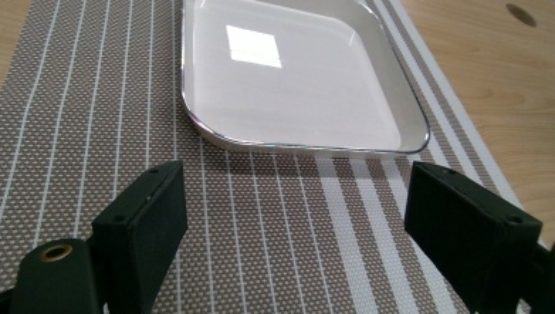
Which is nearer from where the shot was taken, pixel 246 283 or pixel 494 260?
pixel 494 260

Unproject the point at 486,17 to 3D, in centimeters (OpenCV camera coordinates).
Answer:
(25.0, -16.7, 37.6)

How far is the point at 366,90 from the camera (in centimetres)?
22.1

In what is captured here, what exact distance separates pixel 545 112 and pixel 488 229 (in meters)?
0.315

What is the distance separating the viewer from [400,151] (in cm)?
18.1

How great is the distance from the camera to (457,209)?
0.077m

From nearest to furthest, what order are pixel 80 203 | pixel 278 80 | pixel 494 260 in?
1. pixel 494 260
2. pixel 80 203
3. pixel 278 80

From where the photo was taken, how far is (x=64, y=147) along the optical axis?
0.132 m

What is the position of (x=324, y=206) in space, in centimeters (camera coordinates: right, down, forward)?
(2.4, 2.6, 15.9)

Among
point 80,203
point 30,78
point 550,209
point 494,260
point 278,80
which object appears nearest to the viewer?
point 494,260

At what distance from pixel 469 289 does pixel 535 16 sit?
20.93 inches

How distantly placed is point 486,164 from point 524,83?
15.7 cm

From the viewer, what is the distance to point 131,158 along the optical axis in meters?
0.140

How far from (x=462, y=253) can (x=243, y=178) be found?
0.328 ft

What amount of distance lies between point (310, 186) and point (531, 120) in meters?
0.246

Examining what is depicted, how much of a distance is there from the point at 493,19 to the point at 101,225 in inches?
18.69

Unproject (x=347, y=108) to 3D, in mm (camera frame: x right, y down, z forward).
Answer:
(45, -32, 204)

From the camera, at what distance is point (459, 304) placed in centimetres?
15.5

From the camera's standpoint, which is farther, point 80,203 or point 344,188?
point 344,188

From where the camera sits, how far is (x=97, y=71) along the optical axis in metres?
0.158

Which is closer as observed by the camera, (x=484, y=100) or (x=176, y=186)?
(x=176, y=186)

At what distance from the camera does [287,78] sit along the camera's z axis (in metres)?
0.200

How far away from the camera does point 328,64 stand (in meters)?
0.223
